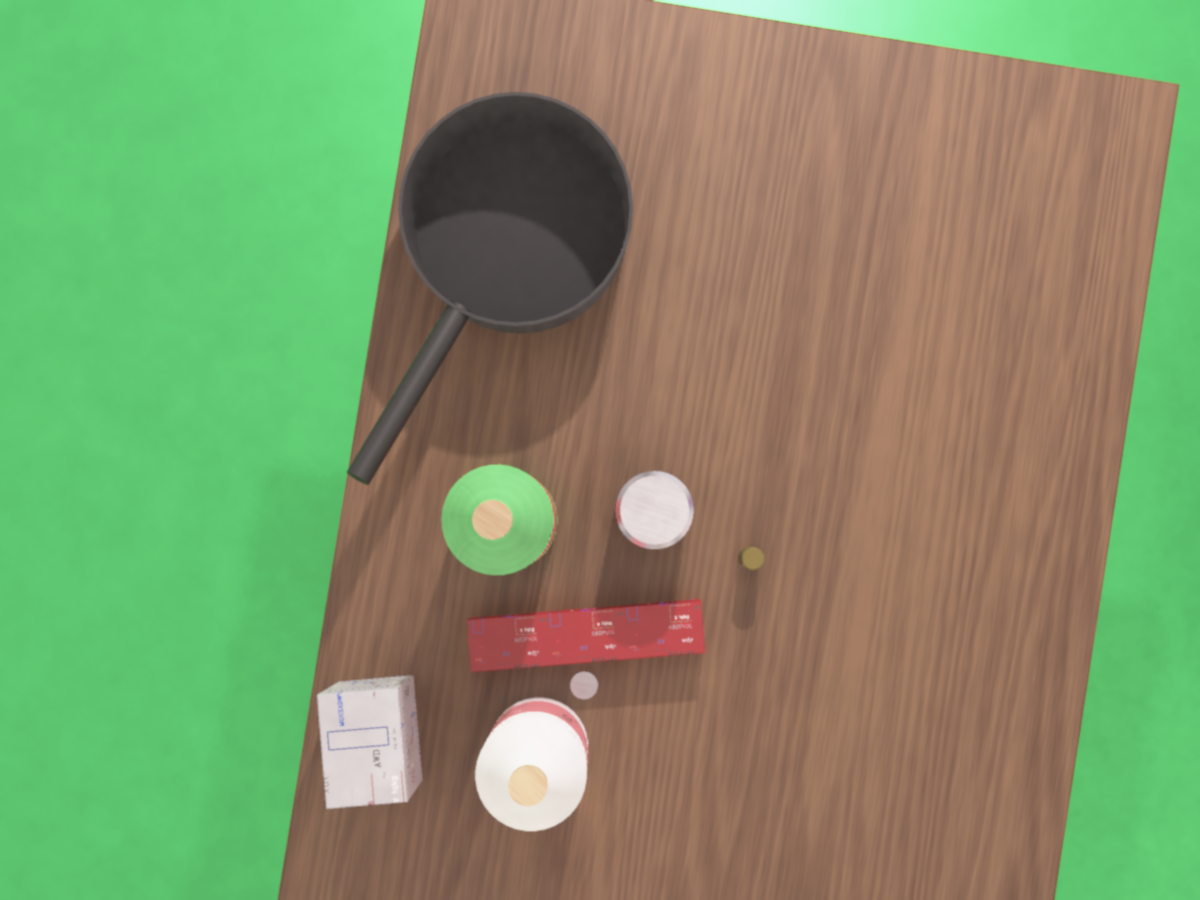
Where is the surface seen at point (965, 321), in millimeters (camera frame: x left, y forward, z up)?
(-329, 2065, 116)

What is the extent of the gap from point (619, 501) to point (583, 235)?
26.9 cm

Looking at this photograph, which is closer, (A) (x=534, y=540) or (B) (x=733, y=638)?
(A) (x=534, y=540)

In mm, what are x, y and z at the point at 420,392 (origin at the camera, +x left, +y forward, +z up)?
(152, 1939, 49)

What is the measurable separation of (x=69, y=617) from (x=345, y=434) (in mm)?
412

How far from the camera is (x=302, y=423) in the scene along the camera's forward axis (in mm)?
2870

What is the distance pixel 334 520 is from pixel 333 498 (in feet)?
0.090

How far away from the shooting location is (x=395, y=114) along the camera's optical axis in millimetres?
2883

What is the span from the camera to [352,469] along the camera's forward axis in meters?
1.918

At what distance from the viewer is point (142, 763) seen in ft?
9.372

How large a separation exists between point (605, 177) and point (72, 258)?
1.050 metres

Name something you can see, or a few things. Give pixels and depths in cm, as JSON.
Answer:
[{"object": "coin", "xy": [584, 685], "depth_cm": 205.3}, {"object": "pot", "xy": [505, 230], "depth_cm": 206.4}]

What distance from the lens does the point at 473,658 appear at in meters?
2.015

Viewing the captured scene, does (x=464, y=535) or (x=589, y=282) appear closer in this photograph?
(x=464, y=535)

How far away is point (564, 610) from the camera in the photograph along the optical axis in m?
2.043

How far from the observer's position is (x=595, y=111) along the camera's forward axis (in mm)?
2071

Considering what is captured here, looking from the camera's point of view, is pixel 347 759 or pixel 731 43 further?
pixel 731 43

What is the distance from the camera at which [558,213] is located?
2064 mm
